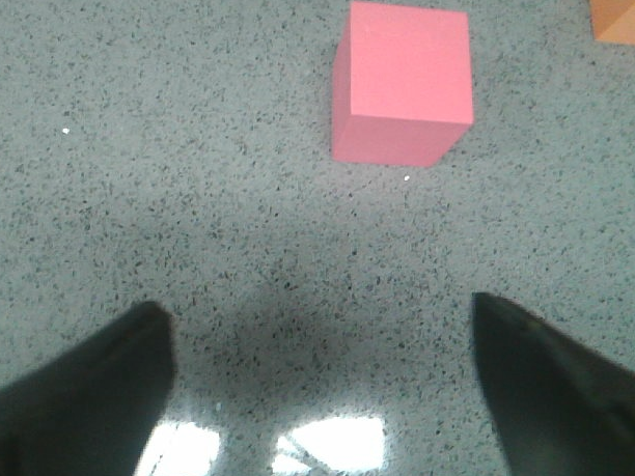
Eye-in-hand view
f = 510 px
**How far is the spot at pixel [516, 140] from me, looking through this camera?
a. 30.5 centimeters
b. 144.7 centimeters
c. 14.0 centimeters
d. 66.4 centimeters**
a. 30.5 centimeters

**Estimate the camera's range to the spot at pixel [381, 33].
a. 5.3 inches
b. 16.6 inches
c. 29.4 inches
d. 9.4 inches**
d. 9.4 inches

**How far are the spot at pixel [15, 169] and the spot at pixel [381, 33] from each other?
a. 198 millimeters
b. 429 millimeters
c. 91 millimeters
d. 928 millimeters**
a. 198 millimeters

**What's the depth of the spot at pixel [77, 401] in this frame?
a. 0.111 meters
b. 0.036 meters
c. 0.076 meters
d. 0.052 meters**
c. 0.076 meters

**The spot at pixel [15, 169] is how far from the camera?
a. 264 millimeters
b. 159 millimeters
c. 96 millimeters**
a. 264 millimeters

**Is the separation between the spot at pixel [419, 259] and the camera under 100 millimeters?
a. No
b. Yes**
a. No

